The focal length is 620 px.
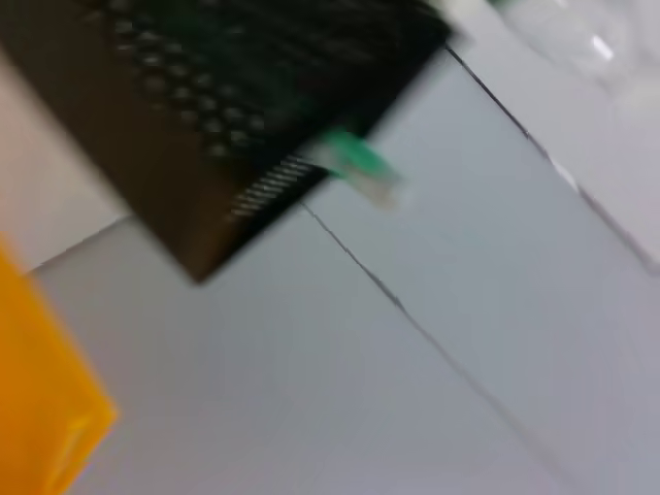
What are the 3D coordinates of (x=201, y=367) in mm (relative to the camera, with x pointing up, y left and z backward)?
(-87, 99, -459)

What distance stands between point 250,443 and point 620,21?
1.169 feet

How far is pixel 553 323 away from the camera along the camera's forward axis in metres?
0.679

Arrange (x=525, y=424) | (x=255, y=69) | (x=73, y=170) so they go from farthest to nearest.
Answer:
(x=525, y=424) > (x=73, y=170) > (x=255, y=69)

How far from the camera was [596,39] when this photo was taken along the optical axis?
0.343 m

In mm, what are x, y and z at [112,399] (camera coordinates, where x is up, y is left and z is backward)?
(-100, 149, -419)

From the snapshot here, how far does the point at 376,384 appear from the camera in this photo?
526 millimetres

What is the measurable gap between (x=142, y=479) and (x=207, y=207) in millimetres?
321

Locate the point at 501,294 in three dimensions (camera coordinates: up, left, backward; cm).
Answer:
(-4.8, -17.3, -66.0)

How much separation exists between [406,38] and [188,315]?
0.360m

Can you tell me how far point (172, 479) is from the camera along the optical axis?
41.3cm

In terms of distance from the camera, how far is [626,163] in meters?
0.823

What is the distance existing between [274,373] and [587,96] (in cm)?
57.3

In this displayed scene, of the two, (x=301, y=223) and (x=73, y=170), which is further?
(x=301, y=223)

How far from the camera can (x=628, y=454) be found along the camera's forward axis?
2.095 feet

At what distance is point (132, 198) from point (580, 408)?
57.9cm

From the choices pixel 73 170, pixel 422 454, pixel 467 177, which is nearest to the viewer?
pixel 73 170

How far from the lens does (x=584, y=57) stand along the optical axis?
1.150 feet

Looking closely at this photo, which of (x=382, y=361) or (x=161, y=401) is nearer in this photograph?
(x=161, y=401)

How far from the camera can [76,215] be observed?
394 mm

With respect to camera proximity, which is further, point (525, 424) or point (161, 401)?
point (525, 424)

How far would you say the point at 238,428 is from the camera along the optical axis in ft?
1.476

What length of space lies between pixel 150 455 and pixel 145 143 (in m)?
0.323
